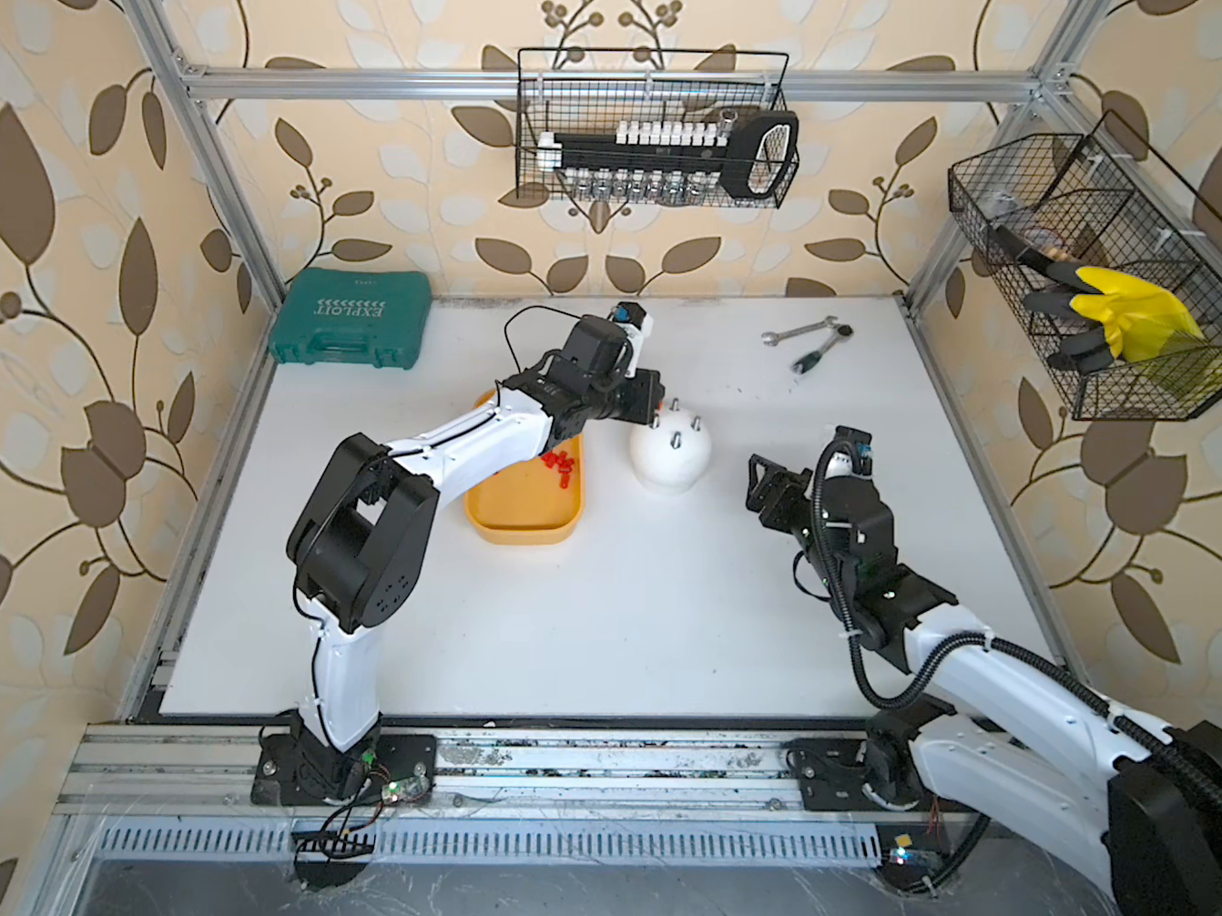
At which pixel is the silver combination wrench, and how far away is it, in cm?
(771, 337), 116.9 cm
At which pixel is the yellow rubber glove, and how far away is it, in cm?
(1137, 319), 69.9 cm
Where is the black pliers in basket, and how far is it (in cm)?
(1085, 348), 65.0 cm
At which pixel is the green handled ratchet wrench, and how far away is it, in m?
(805, 362), 1.116 m
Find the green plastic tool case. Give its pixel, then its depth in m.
(326, 317), 1.139 m
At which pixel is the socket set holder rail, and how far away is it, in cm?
(748, 153), 84.8 cm
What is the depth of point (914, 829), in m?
0.715
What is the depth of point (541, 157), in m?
0.845
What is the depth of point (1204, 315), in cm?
66.9
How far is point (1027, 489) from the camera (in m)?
0.990
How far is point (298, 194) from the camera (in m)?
1.101
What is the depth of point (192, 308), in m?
0.979
